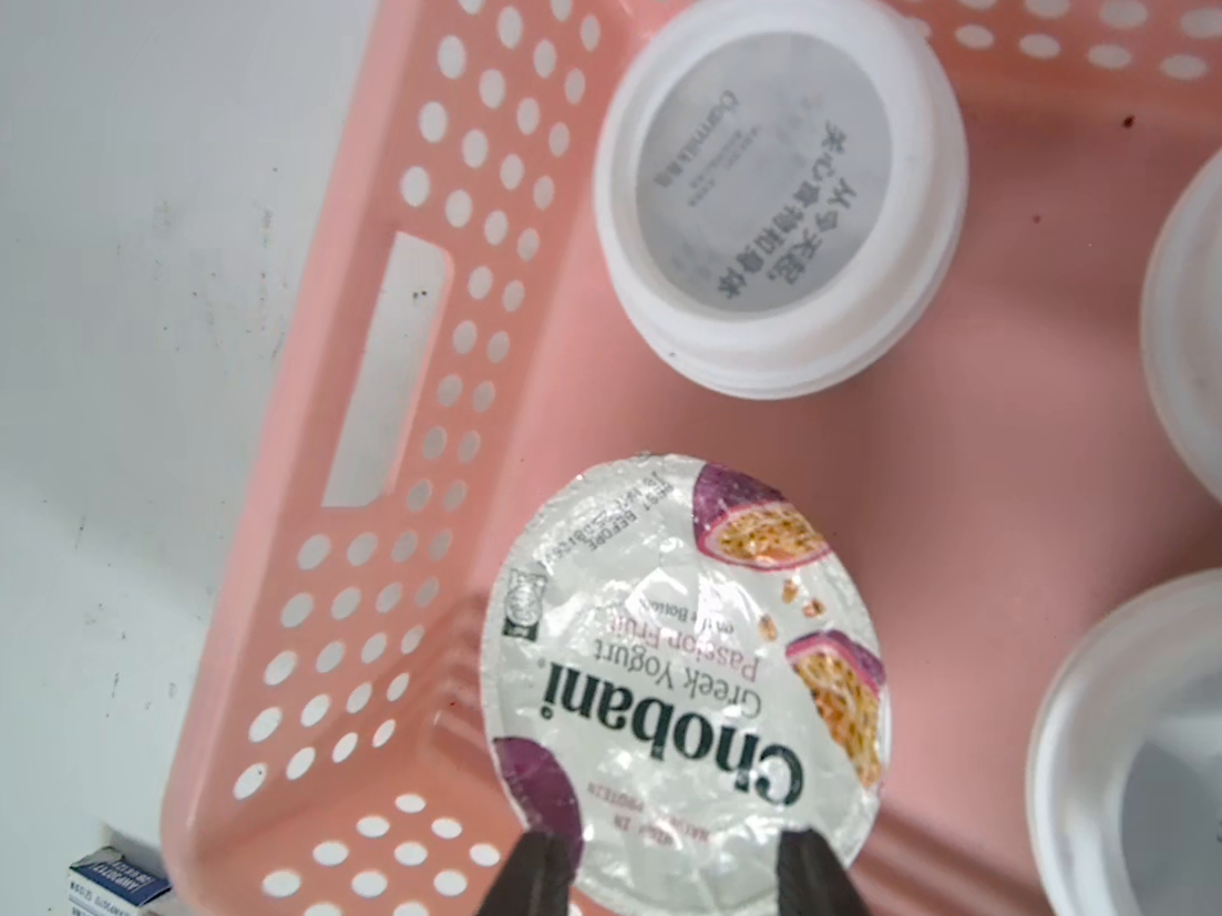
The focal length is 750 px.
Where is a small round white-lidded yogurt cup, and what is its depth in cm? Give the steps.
Pixel: (778, 195)
Edges: (599, 240), (964, 131)
Apparent size = √((964 − 599)² + (240 − 131)²) = 381 px
True size ≈ 7.0 cm
Distance from the camera = focal length × true size / apparent size = 750 × 7.0 / 381 = 13.8 cm
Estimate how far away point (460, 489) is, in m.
0.236
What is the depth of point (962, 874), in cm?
19.0
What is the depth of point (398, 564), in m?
0.222
